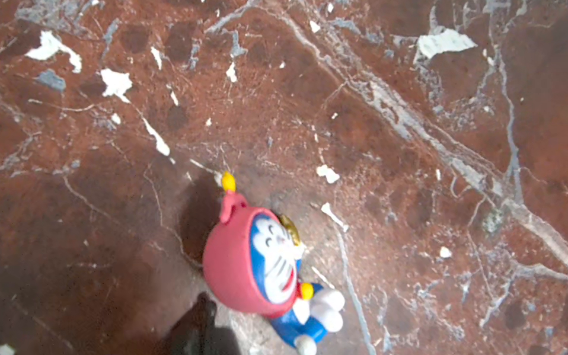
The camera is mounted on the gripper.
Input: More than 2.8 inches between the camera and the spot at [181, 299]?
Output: yes
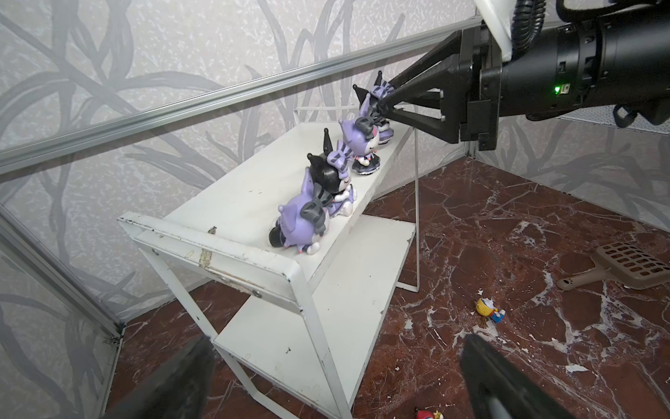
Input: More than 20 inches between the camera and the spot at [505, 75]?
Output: no
